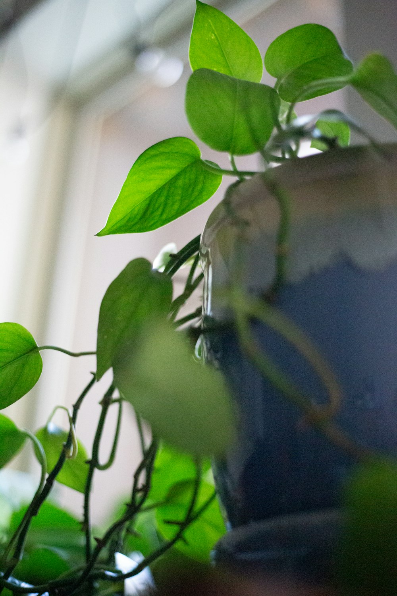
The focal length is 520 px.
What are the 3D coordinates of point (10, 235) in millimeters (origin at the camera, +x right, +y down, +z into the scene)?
(-529, -175, 1478)

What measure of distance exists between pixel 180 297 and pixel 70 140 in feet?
5.06

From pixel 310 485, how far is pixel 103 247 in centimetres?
138

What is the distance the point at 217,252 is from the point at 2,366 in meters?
0.17

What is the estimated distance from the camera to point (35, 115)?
1.64 metres

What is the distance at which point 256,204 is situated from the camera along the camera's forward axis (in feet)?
0.79

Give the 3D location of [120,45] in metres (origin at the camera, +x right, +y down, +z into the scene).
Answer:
(-0.24, -0.76, 1.58)

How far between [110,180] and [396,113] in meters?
1.44

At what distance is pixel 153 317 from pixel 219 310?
5 cm

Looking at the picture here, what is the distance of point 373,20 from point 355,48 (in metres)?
0.05

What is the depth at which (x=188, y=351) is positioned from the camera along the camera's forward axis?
0.24m

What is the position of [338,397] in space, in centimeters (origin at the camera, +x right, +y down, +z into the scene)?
(6, 4, 21)

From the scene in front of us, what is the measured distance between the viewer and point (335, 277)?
0.22m

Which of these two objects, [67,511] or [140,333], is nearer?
[140,333]

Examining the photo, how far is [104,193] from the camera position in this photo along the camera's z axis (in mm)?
1609

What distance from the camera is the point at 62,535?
502 millimetres

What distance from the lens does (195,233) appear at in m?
1.18

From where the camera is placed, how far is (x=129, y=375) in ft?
0.83

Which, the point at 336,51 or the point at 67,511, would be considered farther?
the point at 67,511

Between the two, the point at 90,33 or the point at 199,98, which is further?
the point at 90,33

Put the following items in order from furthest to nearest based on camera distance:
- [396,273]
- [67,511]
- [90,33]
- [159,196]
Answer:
[90,33]
[67,511]
[159,196]
[396,273]

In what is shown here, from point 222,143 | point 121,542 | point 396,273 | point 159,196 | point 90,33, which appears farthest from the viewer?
point 90,33

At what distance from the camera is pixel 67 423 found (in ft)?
4.74
